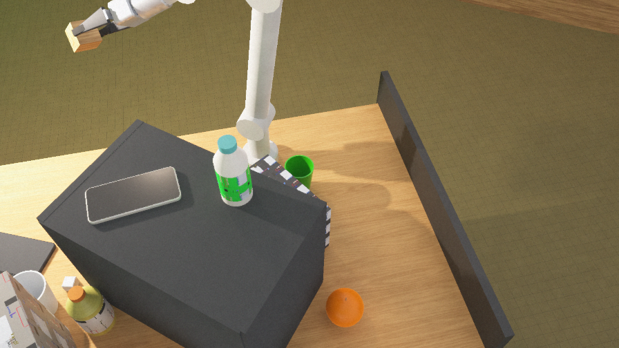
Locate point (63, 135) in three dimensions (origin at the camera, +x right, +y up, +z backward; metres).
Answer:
(-1.235, 0.192, -2.513)

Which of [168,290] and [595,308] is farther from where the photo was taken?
[595,308]

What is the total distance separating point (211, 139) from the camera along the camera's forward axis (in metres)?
1.408

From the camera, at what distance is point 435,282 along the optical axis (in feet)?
3.760

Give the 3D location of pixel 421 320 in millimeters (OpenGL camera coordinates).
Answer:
(243, -320, -1091)

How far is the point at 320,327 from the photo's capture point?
42.60 inches

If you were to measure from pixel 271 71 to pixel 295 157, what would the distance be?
0.823ft

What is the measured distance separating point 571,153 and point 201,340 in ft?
7.085

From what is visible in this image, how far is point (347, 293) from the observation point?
1053 mm

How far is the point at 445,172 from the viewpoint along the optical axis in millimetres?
2369

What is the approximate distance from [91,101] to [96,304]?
1.920m

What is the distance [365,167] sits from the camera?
1.348 meters

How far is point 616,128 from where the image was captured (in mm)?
2543

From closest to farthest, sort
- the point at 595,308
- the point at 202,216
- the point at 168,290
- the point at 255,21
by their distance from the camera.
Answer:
1. the point at 168,290
2. the point at 202,216
3. the point at 255,21
4. the point at 595,308

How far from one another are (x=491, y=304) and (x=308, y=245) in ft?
1.316

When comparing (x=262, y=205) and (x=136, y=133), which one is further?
(x=136, y=133)

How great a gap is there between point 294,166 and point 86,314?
57.5 centimetres

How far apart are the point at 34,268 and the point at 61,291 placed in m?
0.089

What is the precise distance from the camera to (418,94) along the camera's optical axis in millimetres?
2689

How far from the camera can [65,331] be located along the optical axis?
40.94 inches

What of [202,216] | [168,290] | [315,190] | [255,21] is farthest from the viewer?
[315,190]

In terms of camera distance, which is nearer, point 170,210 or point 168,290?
point 168,290

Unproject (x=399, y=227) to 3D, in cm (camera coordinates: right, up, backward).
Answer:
(22.2, -13.2, -123.4)
